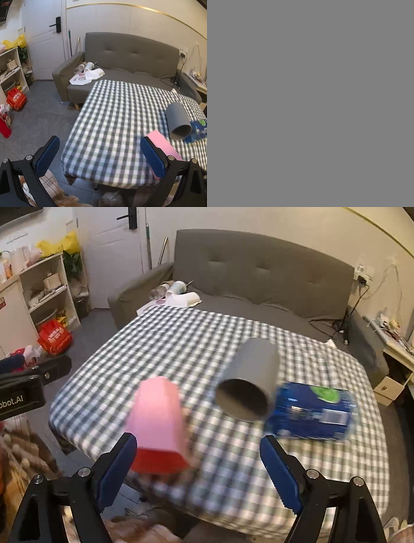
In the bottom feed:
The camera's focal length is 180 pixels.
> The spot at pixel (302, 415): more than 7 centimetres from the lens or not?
Yes
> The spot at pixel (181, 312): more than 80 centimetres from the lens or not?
No
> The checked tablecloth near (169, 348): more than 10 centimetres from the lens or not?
Yes
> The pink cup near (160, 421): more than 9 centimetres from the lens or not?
Yes
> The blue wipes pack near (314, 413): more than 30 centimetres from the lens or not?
No
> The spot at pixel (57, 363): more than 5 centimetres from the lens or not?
Yes
